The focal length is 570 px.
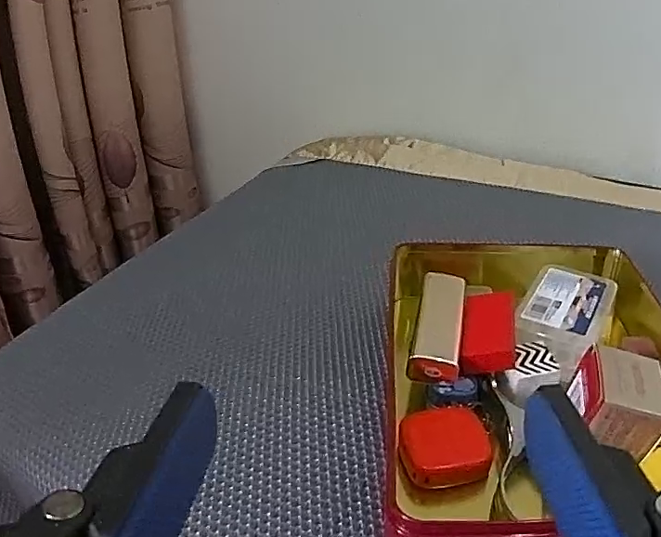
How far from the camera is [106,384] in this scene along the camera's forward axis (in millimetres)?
365

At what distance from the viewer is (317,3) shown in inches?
27.93

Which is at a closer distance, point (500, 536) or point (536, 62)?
point (500, 536)

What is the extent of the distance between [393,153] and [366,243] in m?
0.235

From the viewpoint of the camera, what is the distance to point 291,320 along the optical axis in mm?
421

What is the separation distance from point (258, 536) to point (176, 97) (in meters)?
0.743

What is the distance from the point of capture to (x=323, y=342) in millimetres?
397

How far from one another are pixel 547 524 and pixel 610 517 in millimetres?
152

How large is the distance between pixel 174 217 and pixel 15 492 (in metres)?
0.642

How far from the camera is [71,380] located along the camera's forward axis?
0.367 metres

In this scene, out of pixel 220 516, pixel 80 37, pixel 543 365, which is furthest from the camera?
pixel 80 37

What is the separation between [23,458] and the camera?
0.305m

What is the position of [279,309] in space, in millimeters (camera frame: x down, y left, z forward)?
(32, 39, 435)

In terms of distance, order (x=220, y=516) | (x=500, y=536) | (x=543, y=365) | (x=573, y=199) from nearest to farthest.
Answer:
(x=500, y=536) < (x=220, y=516) < (x=543, y=365) < (x=573, y=199)

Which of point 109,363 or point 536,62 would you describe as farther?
point 536,62

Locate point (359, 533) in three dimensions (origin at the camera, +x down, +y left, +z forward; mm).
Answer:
(133, -13, 264)

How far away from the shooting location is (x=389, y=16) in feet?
2.217

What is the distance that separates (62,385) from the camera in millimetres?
362

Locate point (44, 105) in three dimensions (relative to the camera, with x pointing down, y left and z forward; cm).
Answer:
(-20.8, 38.2, 66.4)

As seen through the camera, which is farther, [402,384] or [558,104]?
[558,104]

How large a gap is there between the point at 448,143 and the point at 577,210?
22.9cm

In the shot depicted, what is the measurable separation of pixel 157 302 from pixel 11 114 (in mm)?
406

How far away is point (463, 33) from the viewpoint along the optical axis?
64.5 centimetres
